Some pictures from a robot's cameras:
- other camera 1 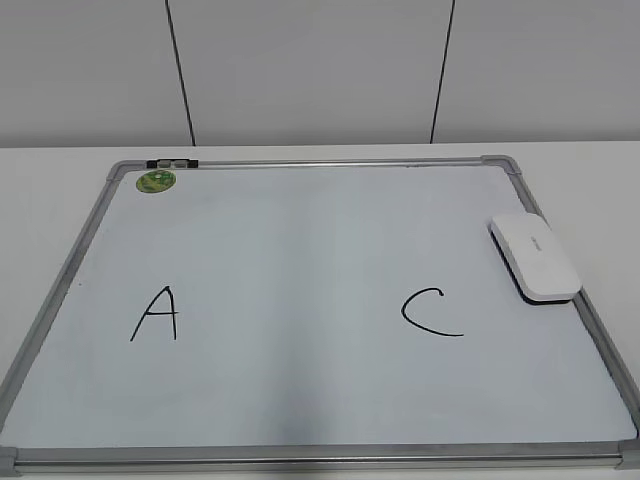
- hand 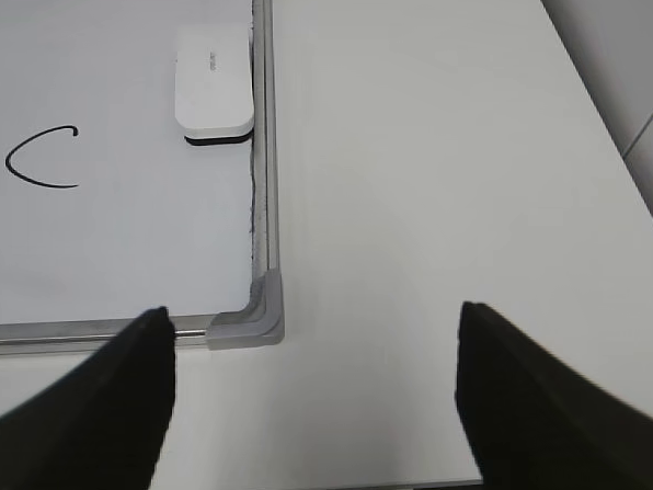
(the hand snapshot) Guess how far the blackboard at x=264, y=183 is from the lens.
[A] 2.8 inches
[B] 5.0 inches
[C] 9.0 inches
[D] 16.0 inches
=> [D]
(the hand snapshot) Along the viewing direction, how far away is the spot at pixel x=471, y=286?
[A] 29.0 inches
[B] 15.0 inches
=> [B]
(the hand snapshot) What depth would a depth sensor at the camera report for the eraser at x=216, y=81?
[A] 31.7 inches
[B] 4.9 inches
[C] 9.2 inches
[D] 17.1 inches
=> [D]
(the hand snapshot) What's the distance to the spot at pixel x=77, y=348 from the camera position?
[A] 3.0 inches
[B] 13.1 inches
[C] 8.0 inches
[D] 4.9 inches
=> [B]
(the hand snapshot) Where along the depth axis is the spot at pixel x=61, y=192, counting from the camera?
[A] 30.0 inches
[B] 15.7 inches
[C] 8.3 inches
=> [B]
